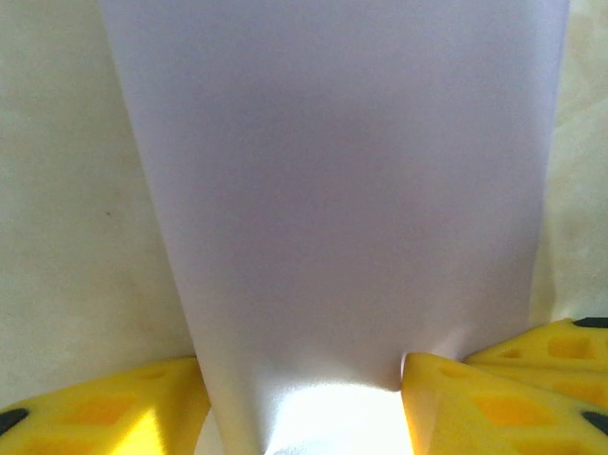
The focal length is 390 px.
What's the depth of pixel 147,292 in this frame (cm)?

I'd estimate 8.0 centimeters.

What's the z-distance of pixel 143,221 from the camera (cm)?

It's 7.5 centimeters away.

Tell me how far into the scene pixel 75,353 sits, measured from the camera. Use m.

It's 0.081 meters away.

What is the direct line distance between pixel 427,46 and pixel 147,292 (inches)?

I get 2.9 inches.

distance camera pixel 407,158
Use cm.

I'd say 8.3 centimeters.

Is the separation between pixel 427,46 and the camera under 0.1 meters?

Yep

